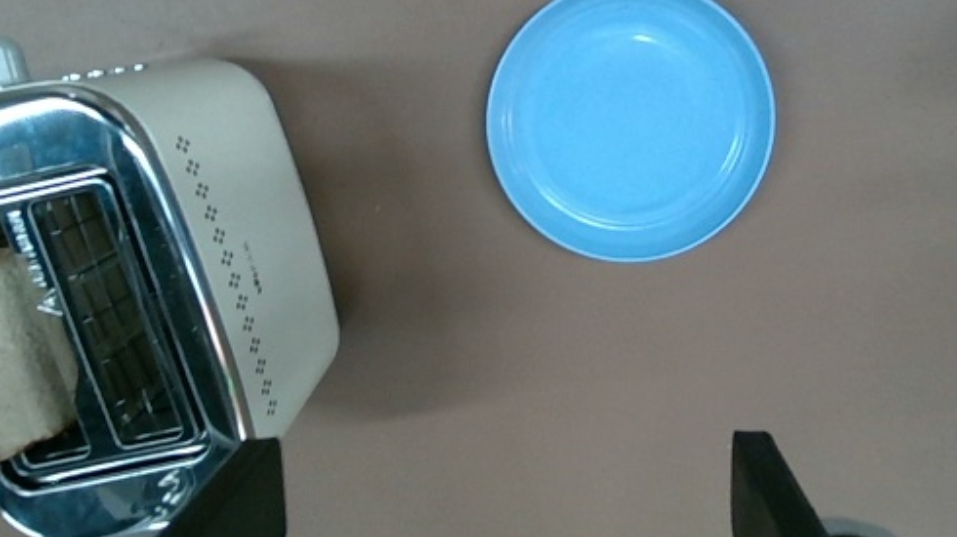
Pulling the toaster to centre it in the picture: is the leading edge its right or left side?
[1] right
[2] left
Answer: [1]
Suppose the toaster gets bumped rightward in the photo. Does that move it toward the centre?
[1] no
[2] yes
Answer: [2]
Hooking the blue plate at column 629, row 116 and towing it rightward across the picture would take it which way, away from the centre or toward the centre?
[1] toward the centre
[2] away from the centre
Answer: [2]
